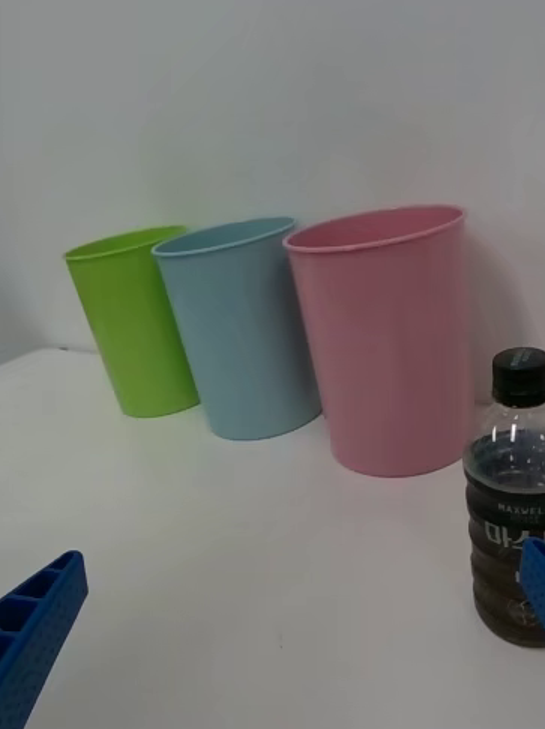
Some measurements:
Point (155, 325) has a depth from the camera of 74 centimeters.
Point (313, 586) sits 43 centimeters from the camera.
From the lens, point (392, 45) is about 56 centimeters away.
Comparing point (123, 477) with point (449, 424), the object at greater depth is point (123, 477).
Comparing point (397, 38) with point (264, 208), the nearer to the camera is point (397, 38).
